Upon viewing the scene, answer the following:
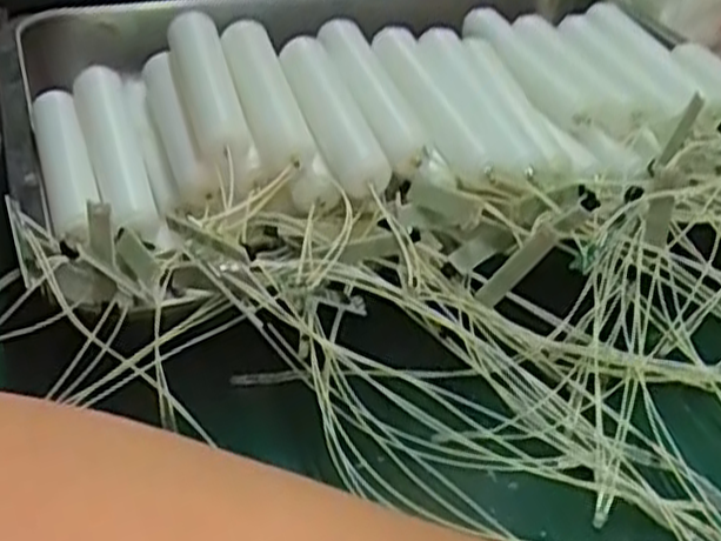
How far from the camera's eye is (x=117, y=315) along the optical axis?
29.4 cm

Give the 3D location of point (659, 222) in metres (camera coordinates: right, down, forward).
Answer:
(0.109, -0.017, 0.337)

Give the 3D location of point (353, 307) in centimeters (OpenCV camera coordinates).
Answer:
(-0.2, 1.2, 29.8)

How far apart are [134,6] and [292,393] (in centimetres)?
27.1

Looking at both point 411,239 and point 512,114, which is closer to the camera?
point 411,239

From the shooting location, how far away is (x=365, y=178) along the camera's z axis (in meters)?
0.31

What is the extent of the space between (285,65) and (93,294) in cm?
13.7

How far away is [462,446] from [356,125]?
0.12m

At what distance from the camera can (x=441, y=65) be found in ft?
1.29

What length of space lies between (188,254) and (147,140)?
0.392 ft

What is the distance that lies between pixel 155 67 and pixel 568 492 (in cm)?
24.7

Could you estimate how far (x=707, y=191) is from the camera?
368mm

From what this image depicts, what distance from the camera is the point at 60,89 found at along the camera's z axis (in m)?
0.39

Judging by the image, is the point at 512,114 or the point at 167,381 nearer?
the point at 167,381

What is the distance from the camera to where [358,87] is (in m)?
0.37

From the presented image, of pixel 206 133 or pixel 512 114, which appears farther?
pixel 512 114

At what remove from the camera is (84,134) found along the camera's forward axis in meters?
0.42

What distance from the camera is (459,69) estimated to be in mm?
393

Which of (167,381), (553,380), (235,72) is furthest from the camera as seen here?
(235,72)

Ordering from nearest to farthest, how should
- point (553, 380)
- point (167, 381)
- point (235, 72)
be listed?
point (167, 381) < point (553, 380) < point (235, 72)

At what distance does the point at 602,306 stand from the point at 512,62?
0.15 meters

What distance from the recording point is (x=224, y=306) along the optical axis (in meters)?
0.30

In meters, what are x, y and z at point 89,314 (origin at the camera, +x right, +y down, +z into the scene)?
(-0.087, 0.014, 0.294)
